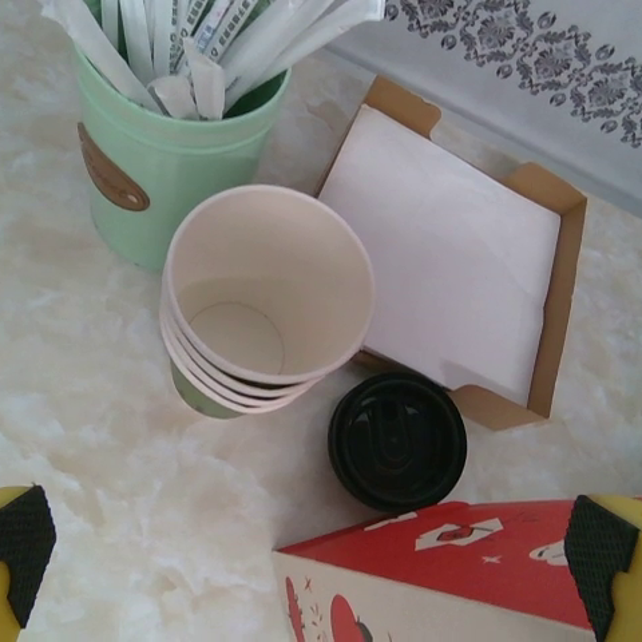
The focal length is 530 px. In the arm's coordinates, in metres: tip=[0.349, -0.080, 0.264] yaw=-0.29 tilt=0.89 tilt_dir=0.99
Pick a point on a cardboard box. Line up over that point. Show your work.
Cardboard box: at (479, 404)
Spot straight below the gripper: (168, 529)
Error right in the image ≈ 0.203 m
Error up in the image ≈ 0.083 m
Image right, in the arm's axes = (cos(yaw), sin(yaw)) = (cos(-0.29), sin(-0.29)) = (0.958, -0.286)
Image up, in the arm's axes = (-sin(yaw), cos(yaw)) = (0.286, 0.958)
Move = error right × image right + error up × image up = 0.203 × (0.958, -0.286) + 0.083 × (0.286, 0.958) = (0.218, 0.021) m
Target = tip + move = (0.349, -0.080) + (0.218, 0.021) = (0.567, -0.059) m
Distance to move = √(0.218² + 0.021²) = 0.219 m
Lined up to begin with (within 0.02 m)? 0.219 ≥ 0.02, so no
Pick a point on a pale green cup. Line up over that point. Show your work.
Pale green cup: at (155, 166)
Spot straight below the gripper: (168, 529)
Error right in the image ≈ -0.035 m
Error up in the image ≈ 0.165 m
Image right, in the arm's axes = (cos(yaw), sin(yaw)) = (cos(-0.29), sin(-0.29)) = (0.958, -0.286)
Image up, in the arm's axes = (-sin(yaw), cos(yaw)) = (0.286, 0.958)
Move = error right × image right + error up × image up = -0.035 × (0.958, -0.286) + 0.165 × (0.286, 0.958) = (0.014, 0.168) m
Target = tip + move = (0.349, -0.080) + (0.014, 0.168) = (0.363, 0.088) m
Distance to move = √(0.014² + 0.168²) = 0.169 m
Lined up to begin with (within 0.02 m)? 0.169 ≥ 0.02, so no
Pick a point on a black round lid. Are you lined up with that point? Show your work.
Black round lid: at (396, 428)
Spot straight below the gripper: (168, 529)
Error right in the image ≈ 0.141 m
Error up in the image ≈ 0.065 m
Image right, in the arm's axes = (cos(yaw), sin(yaw)) = (cos(-0.29), sin(-0.29)) = (0.958, -0.286)
Image up, in the arm's axes = (-sin(yaw), cos(yaw)) = (0.286, 0.958)
Move = error right × image right + error up × image up = 0.141 × (0.958, -0.286) + 0.065 × (0.286, 0.958) = (0.154, 0.022) m
Target = tip + move = (0.349, -0.080) + (0.154, 0.022) = (0.503, -0.058) m
Distance to move = √(0.154² + 0.022²) = 0.156 m
Lined up (within 0.02 m)? 0.156 ≥ 0.02, so no
